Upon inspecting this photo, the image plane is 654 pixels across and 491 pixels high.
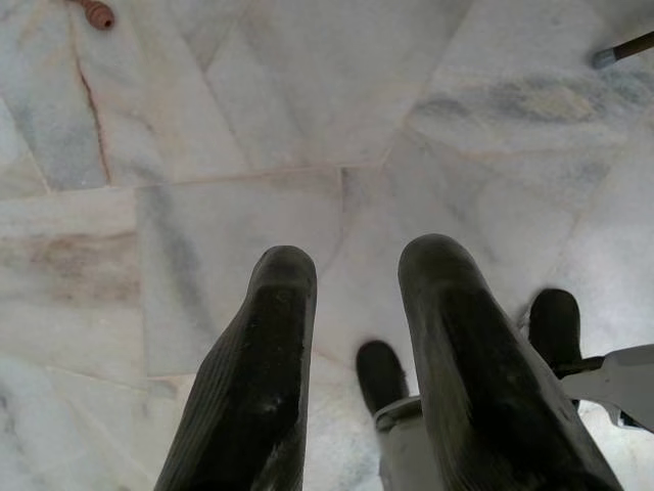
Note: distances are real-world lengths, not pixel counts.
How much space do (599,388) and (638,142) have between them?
0.410 meters

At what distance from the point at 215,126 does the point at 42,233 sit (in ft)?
1.100

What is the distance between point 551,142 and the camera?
2.084 ft

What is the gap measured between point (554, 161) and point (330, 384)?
0.486m

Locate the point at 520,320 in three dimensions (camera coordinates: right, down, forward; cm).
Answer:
(28.9, 11.2, 62.6)

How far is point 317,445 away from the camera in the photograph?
0.632m

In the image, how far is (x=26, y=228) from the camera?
67.7 cm

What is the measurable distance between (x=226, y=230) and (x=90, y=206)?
0.231 meters

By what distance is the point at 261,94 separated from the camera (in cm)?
66.1

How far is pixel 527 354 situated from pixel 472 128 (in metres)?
0.639

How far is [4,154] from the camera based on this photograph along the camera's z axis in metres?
0.683

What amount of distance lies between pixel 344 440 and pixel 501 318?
0.629 m

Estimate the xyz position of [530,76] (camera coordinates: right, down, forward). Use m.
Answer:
(0.313, -0.266, 0.640)

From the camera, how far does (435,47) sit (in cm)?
64.9

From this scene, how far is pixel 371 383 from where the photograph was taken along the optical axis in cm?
60.8

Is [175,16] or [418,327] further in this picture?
[175,16]

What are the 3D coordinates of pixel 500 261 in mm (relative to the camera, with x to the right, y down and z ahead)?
(260, 22, 631)

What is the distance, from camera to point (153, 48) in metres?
0.677

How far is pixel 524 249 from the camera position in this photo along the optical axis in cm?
63.0

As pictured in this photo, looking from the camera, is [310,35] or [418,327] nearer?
[418,327]
